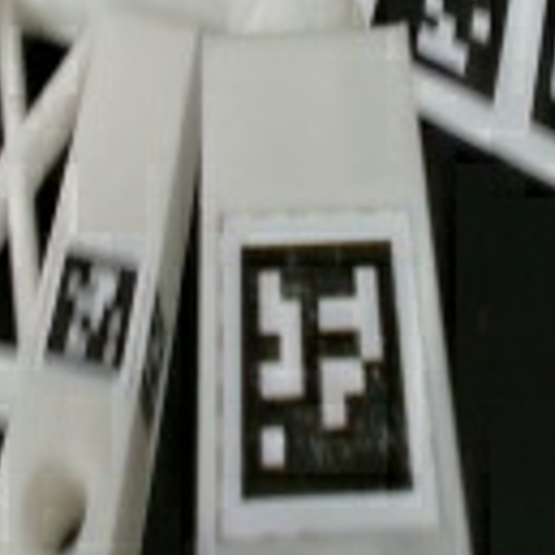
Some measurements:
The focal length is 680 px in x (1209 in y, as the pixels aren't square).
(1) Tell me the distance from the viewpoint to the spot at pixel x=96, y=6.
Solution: Approximately 226 mm.
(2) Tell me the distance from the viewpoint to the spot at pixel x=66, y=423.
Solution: Approximately 172 mm.
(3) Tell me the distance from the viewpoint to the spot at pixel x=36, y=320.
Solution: Approximately 181 mm.
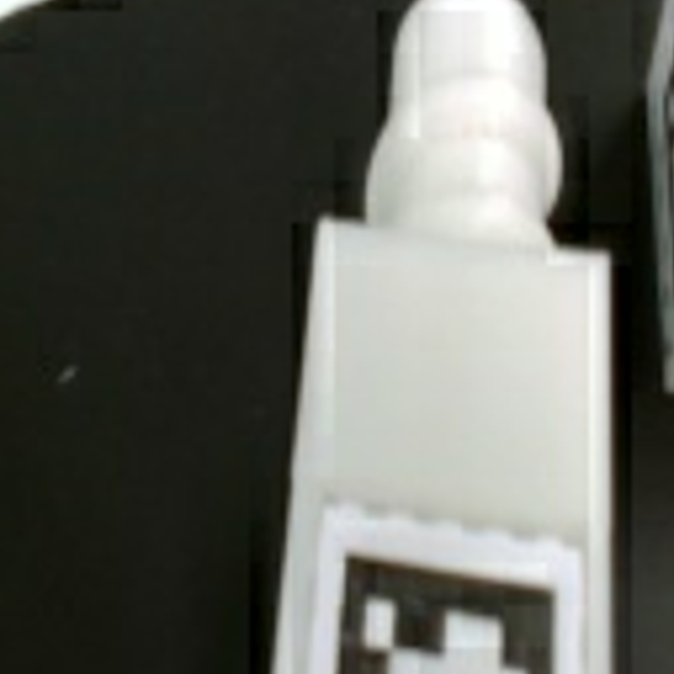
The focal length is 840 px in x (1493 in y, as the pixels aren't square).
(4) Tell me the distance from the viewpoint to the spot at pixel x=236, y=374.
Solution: Approximately 119 mm.
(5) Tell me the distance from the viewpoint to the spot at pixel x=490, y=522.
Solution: Approximately 77 mm.
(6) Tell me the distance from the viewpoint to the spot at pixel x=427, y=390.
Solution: Approximately 81 mm.
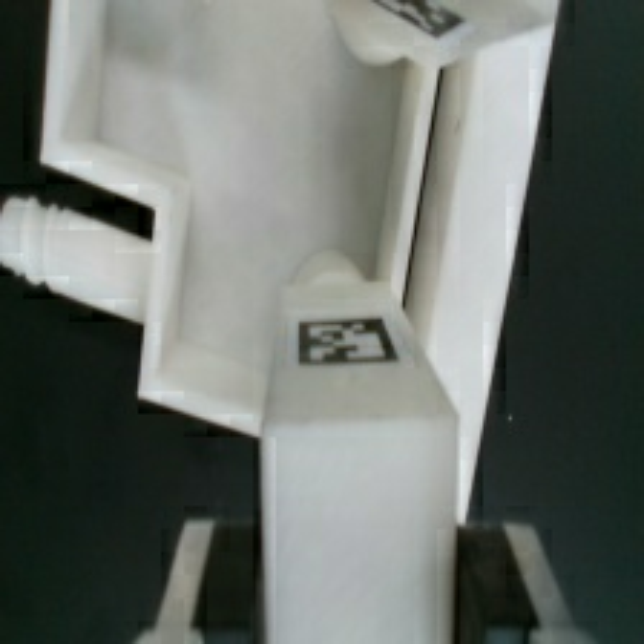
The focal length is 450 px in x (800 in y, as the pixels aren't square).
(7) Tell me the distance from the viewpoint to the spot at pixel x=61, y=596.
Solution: Approximately 169 mm.
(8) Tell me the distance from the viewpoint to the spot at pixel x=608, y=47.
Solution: Approximately 156 mm.
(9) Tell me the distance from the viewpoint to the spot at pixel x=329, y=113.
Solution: Approximately 151 mm.
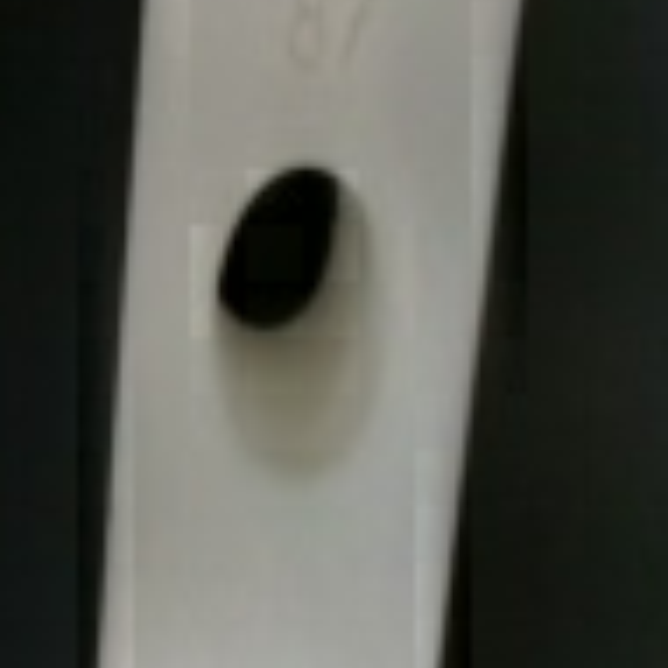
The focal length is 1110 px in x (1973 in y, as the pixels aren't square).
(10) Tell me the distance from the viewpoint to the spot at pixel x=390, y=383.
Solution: Approximately 97 mm.
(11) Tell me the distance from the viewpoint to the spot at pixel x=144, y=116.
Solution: Approximately 91 mm.
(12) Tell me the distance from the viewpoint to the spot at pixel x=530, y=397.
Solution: Approximately 131 mm.
